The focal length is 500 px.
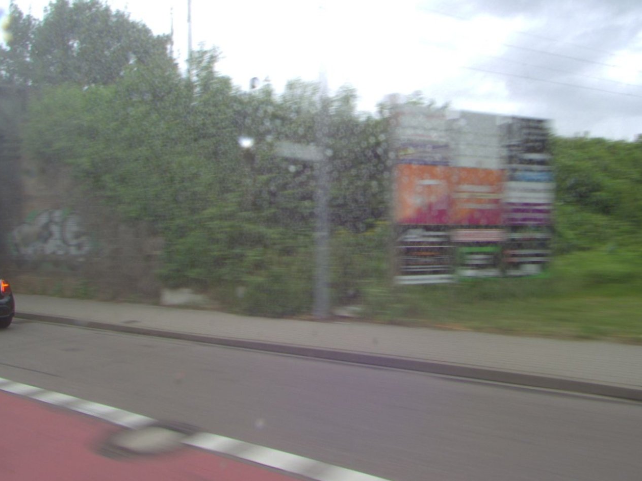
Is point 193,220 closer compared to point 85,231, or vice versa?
point 193,220

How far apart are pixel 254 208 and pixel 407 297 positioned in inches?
231

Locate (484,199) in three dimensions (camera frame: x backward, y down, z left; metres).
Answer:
(-10.29, -0.82, -3.40)

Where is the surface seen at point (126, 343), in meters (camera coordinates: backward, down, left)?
(-8.35, 1.63, 3.21)

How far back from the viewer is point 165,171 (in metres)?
14.4

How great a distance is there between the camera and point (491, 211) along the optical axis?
10.4 m

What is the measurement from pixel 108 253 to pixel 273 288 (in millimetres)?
5714

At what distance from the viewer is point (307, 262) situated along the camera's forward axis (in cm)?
1075

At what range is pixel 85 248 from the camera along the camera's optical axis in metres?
14.1

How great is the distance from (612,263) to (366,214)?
22.3 feet

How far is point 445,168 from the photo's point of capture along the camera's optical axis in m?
9.95

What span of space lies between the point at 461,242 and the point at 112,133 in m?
11.3

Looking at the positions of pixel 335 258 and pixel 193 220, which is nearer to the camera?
pixel 335 258

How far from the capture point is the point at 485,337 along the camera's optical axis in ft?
25.0

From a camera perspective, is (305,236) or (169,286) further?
(305,236)

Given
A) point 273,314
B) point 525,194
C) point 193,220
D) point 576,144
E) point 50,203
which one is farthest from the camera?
point 576,144

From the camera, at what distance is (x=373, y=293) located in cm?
917

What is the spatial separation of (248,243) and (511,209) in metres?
6.06

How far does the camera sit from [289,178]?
1466cm

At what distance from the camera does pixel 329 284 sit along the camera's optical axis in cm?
1107

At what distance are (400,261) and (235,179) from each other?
258 inches

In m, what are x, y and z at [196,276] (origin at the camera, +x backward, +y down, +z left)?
(-11.61, 0.80, 2.86)

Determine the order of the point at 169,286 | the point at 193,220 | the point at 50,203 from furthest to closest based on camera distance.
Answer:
the point at 50,203 > the point at 193,220 > the point at 169,286
